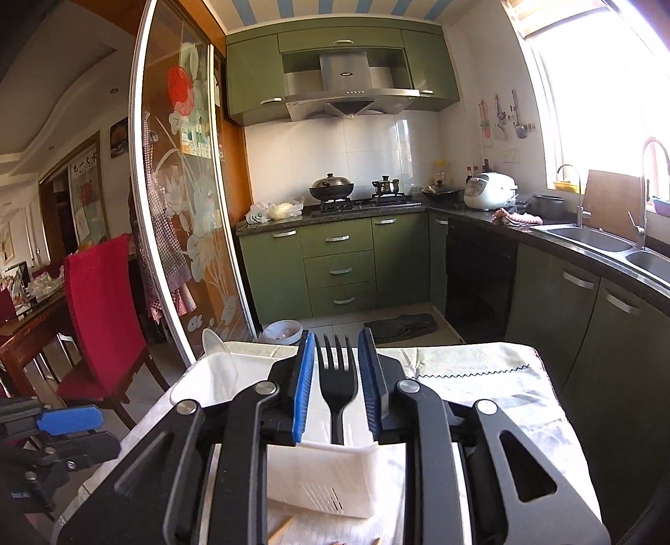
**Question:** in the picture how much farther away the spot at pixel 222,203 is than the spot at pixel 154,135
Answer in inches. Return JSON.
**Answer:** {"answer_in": 28.4}

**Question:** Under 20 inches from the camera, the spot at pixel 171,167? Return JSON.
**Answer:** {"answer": false}

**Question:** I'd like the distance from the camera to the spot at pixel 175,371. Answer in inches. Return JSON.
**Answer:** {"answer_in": 58.7}

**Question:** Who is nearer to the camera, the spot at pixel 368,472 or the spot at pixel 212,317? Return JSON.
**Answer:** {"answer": "spot at pixel 368,472"}

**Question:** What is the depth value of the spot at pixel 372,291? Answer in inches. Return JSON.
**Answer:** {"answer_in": 70.9}

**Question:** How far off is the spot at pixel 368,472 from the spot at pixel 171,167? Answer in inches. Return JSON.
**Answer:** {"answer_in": 46.2}

